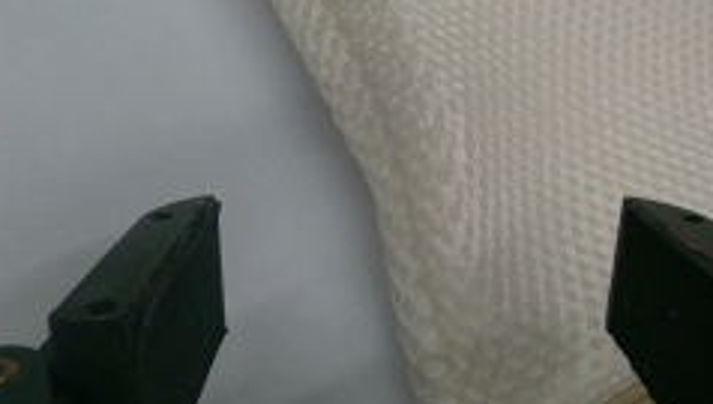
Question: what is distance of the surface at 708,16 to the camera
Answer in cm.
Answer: 18.1 centimetres or so.

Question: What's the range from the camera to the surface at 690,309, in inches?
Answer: It's roughly 3.2 inches from the lens.

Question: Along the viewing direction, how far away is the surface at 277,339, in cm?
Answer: Somewhere near 12.5 centimetres.

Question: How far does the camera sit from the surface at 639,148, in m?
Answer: I'd say 0.158 metres.

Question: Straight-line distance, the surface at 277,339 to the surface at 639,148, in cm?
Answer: Approximately 9.9 centimetres.

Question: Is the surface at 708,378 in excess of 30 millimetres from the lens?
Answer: Yep

